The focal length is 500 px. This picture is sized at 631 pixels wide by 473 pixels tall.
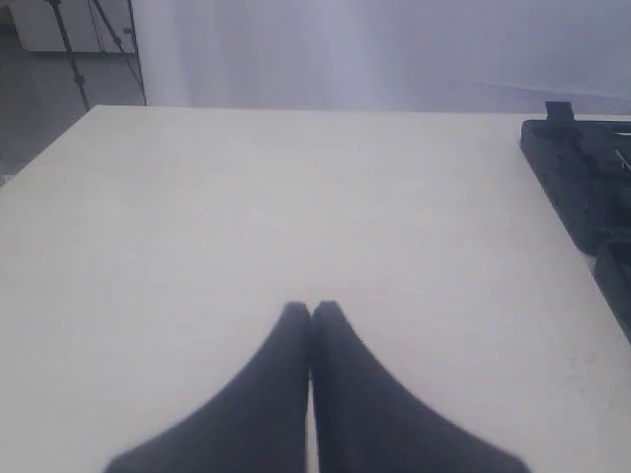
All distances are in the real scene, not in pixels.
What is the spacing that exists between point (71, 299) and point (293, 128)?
13.33 inches

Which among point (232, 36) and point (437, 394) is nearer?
point (437, 394)

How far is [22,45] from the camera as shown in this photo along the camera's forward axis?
3.28 meters

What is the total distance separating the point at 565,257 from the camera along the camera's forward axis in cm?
41.0

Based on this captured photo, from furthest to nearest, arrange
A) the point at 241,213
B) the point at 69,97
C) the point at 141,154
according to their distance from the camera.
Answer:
the point at 69,97 > the point at 141,154 > the point at 241,213

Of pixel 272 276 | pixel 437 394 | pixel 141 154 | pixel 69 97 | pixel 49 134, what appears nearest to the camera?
pixel 437 394

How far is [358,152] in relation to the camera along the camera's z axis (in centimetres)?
57.1

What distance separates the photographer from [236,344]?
1.133 ft

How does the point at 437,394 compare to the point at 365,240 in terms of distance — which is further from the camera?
the point at 365,240

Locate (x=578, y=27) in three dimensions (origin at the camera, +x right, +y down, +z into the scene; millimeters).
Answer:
(421, -336, 803)

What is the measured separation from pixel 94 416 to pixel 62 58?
11.417ft

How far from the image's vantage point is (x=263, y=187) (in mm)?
510

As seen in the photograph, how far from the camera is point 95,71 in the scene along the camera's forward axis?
9.693ft

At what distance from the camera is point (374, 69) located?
2.841 ft

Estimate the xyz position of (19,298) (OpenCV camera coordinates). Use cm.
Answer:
(-22.3, 4.6, 38.7)

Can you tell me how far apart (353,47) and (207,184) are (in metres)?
0.47

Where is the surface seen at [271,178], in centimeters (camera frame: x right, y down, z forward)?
(-4.6, -6.1, 52.4)

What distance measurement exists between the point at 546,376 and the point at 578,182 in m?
0.20

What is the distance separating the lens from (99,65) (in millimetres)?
3031

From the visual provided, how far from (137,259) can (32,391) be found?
0.13m

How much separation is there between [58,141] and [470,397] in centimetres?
54.1

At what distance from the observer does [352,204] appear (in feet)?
1.58

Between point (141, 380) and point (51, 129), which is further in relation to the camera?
point (51, 129)
